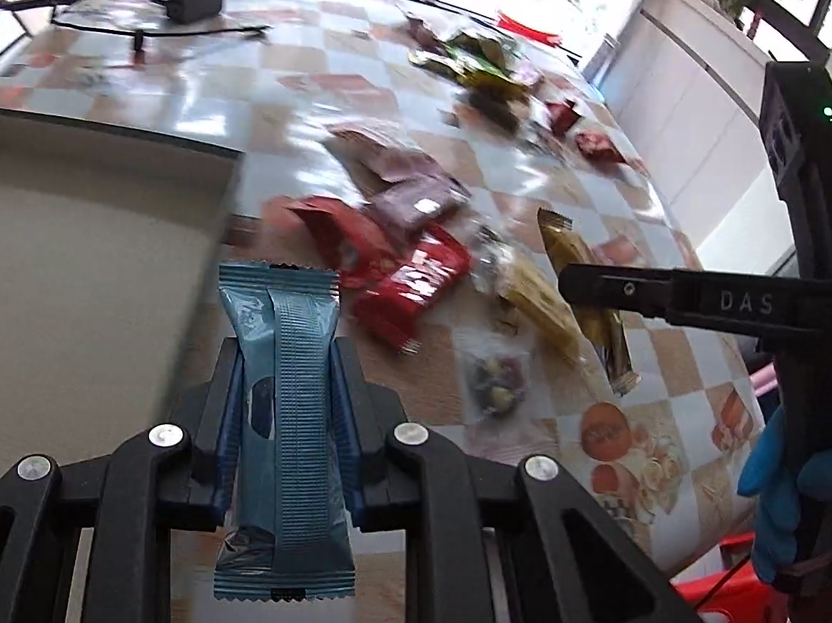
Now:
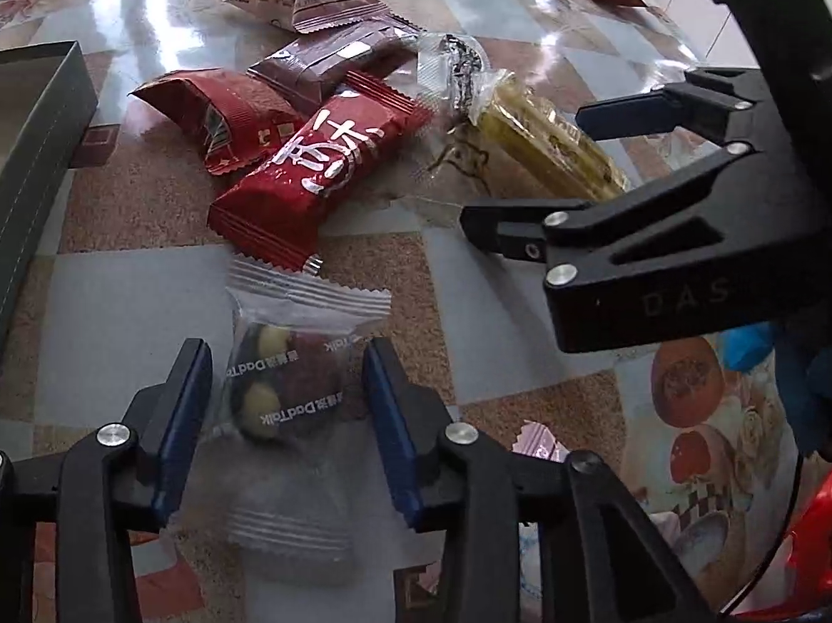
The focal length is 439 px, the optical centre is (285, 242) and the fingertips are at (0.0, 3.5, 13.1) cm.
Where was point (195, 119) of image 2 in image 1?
[331, 241]
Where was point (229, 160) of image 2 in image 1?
[356, 276]
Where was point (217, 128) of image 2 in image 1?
[350, 255]
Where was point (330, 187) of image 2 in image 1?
[421, 302]
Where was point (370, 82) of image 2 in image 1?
[444, 234]
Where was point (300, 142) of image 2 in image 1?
[405, 270]
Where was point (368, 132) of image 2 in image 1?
[447, 270]
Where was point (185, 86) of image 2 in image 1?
[330, 217]
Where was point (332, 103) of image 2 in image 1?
[422, 246]
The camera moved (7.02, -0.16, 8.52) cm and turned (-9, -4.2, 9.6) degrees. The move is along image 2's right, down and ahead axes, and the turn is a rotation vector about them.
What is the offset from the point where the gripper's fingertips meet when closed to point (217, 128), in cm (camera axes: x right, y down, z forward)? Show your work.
In image 1: (350, 255)
Lens distortion: small
Without the rotation = (350, 255) rotated by (9, 4.2, -9.6) degrees = (379, 172)
Disparity in x = 379 − 217 = 162 px
Pixels from centre = 379 − 285 = 94 px
Depth = (focal length × move right − pixels from centre × move ahead) ÷ disparity = (439 × 7.02 − 94 × 8.52) ÷ 162 = (3081.78 − 800.88) ÷ 162 = 2280.9 ÷ 162 = 14.1 cm
Right of the camera ≈ -2.3 cm
Down from the camera ≈ -3.8 cm
From the fingertips = (right, down, depth) − fingertips = (-2.3, -3.8, 14.1) − (0.0, 3.5, 13.1) = (-2.3, -7.3, 1.0) cm
Between the fingers? no
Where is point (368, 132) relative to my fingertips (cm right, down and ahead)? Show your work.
In image 1: (447, 270)
Lens distortion: too large to triangulate
Estimated depth ≈ 14.8 cm
Right of the camera = (x − centre x) × depth ÷ focal length = (368 − 285) × 14.8 ÷ 439 = 2.8 cm
Down from the camera = (y − centre y) × depth ÷ focal length = (132 − 242) × 14.8 ÷ 439 = -3.7 cm
From the fingertips = (right, down, depth) − fingertips = (2.8, -3.7, 14.8) − (0.0, 3.5, 13.1) = (2.8, -7.2, 1.7) cm
Between the fingers? no
